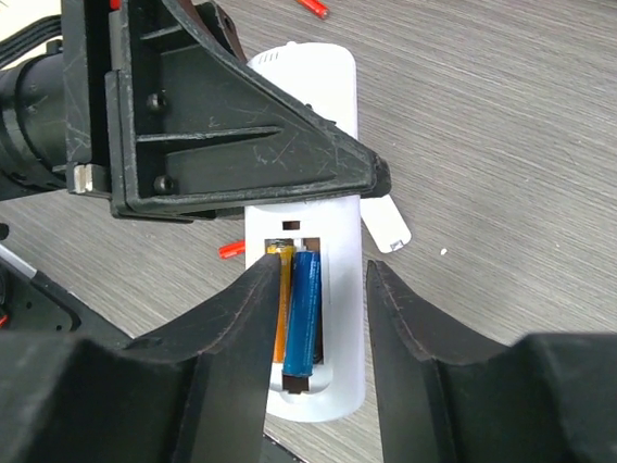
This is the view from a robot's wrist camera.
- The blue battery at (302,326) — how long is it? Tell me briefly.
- It's 0.043 m long.
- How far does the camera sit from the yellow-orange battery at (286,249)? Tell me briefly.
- Estimated at 0.155 m.
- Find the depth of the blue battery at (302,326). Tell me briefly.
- 0.146 m.
